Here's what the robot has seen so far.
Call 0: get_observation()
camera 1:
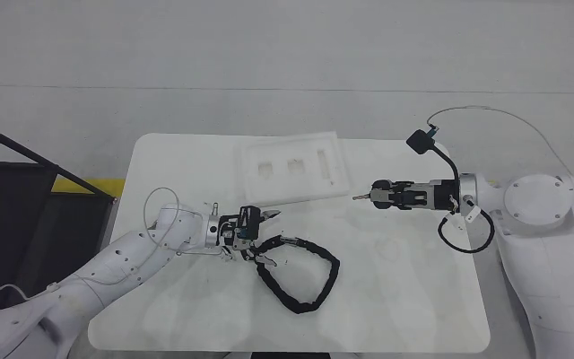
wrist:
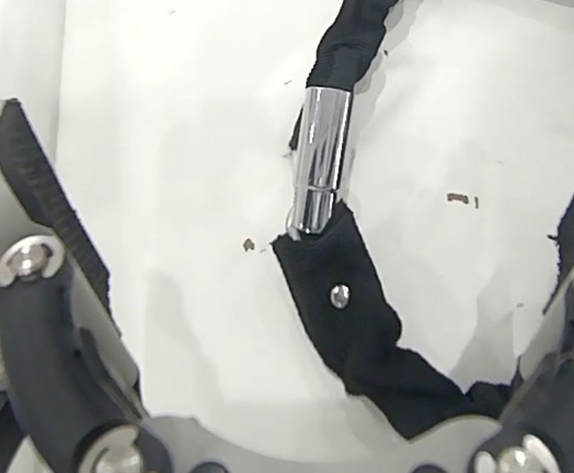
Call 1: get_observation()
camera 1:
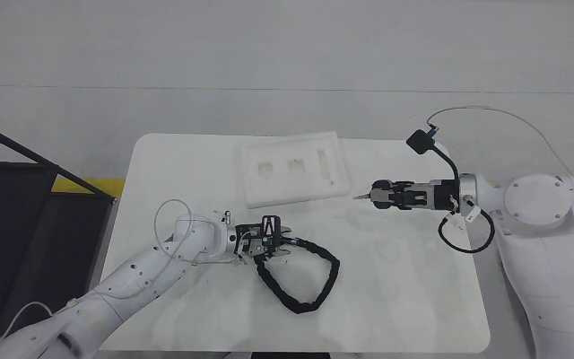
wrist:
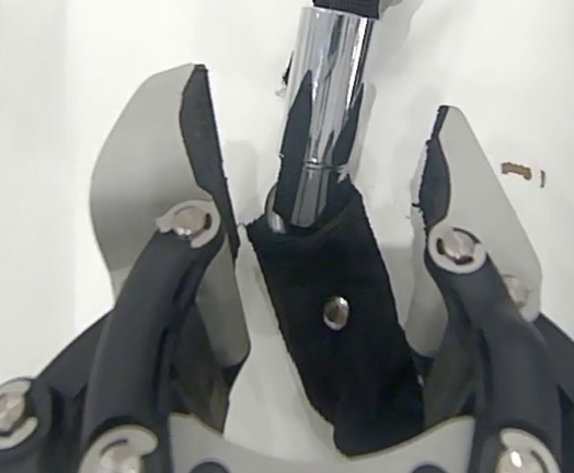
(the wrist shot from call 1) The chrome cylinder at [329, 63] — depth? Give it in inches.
Around 4.3 inches.
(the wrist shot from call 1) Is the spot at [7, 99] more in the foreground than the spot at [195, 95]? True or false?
False.
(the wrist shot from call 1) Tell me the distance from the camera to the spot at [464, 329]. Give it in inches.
Around 3.2 inches.
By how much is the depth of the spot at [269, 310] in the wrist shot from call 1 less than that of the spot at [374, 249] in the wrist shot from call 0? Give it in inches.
2.2 inches.
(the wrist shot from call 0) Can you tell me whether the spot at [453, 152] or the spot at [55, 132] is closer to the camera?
The spot at [453, 152].
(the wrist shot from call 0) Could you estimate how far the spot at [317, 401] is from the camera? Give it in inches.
Around 7.1 inches.
